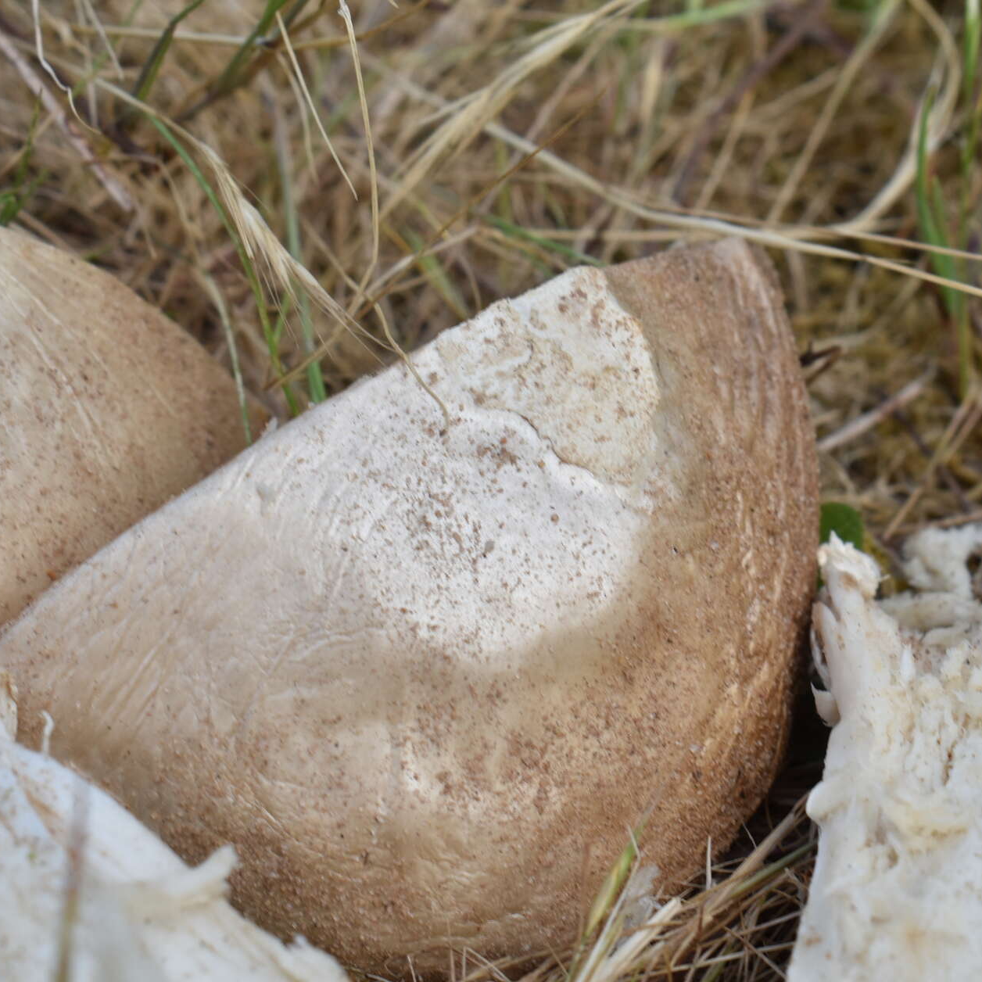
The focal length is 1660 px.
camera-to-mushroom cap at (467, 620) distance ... 17.7 centimeters
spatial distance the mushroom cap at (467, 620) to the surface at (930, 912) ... 5.8 centimeters
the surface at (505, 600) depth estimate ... 17.8 centimeters
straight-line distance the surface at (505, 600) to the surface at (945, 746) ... 5.4 centimeters
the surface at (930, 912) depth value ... 17.5 centimeters
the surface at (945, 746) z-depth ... 18.9 centimeters
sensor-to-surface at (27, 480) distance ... 18.5 centimeters
